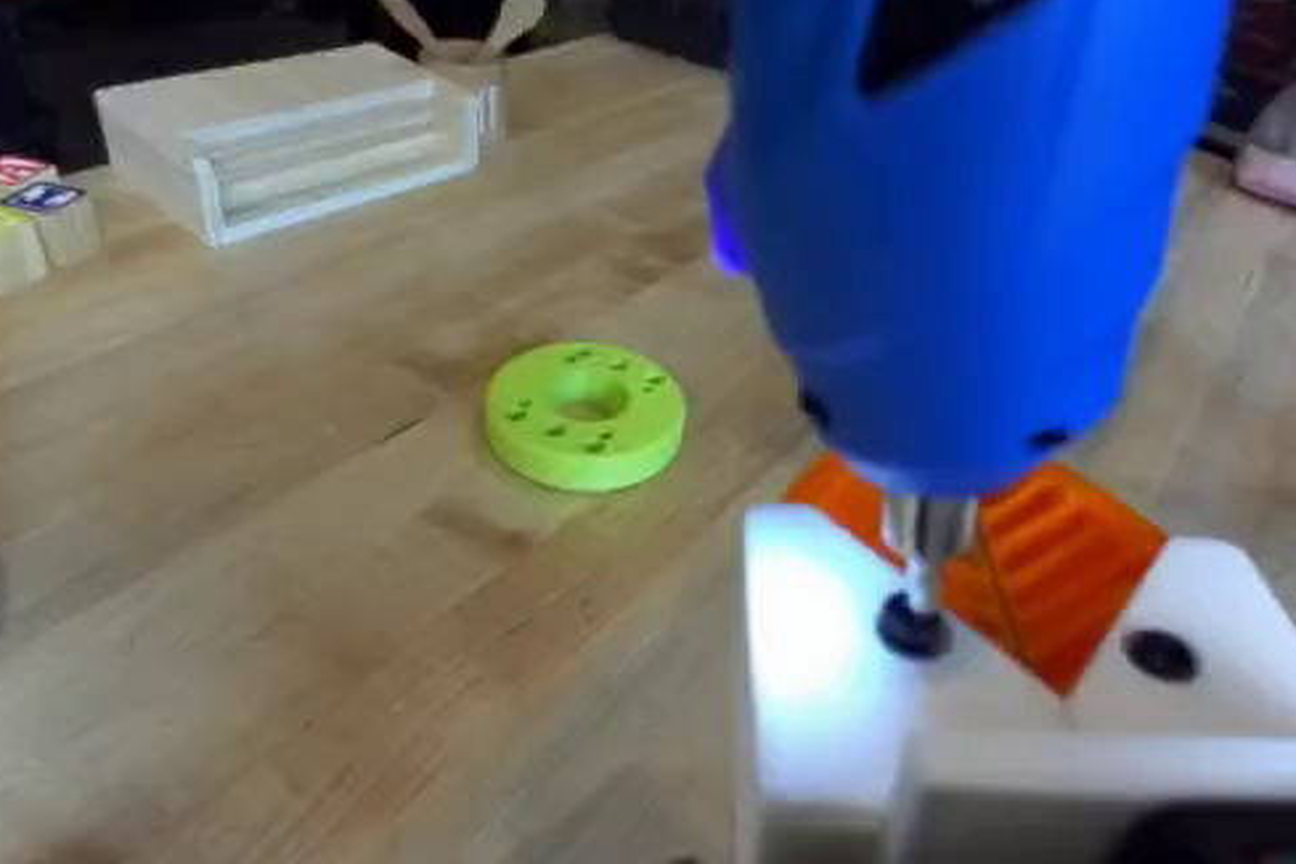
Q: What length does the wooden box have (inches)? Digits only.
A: 8.7
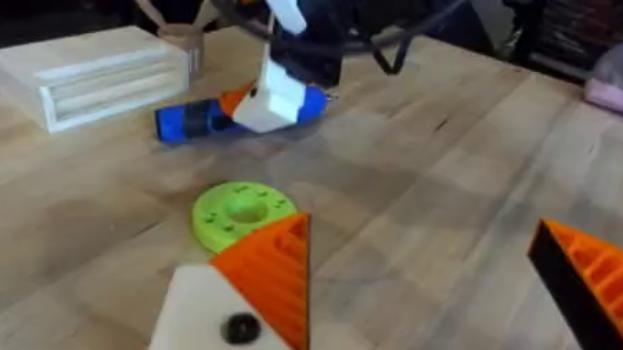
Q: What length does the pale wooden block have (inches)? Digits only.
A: 9.4
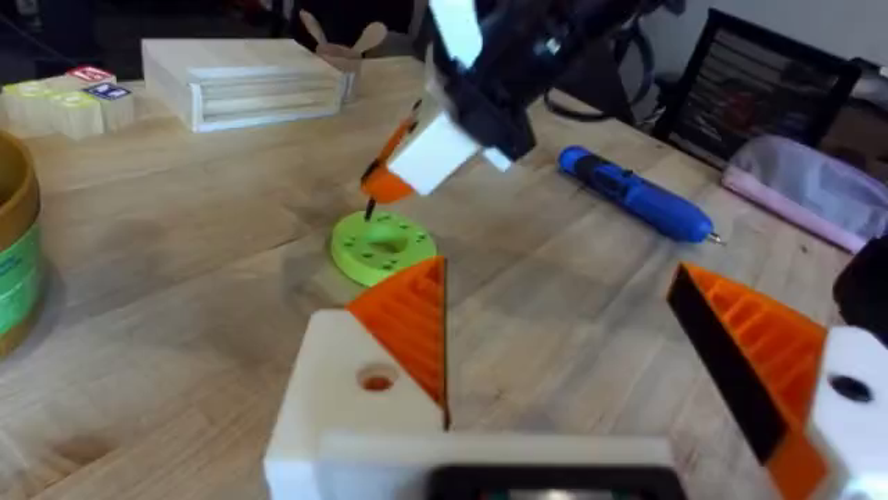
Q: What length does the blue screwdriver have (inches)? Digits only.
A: 9.2
